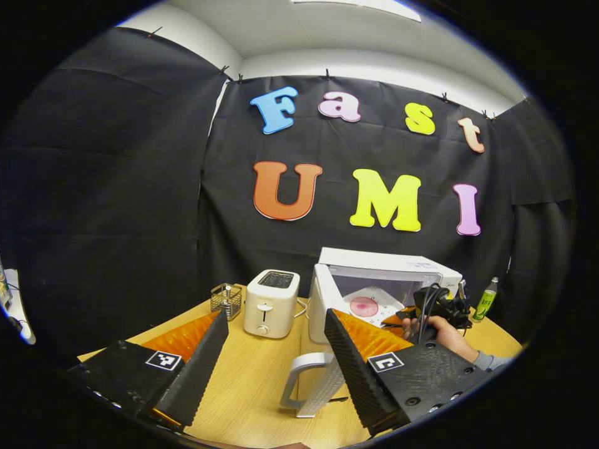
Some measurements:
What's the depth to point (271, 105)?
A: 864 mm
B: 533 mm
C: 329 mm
A: 864 mm
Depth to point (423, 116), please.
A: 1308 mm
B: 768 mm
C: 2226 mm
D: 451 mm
B: 768 mm
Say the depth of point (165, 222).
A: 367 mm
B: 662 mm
B: 662 mm
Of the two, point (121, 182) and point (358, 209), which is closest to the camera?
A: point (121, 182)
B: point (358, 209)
A: point (121, 182)
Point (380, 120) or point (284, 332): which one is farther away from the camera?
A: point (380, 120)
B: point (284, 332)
A: point (380, 120)
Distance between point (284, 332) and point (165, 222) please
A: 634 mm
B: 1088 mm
A: 634 mm
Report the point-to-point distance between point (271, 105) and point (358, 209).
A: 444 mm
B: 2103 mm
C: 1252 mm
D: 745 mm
D: 745 mm
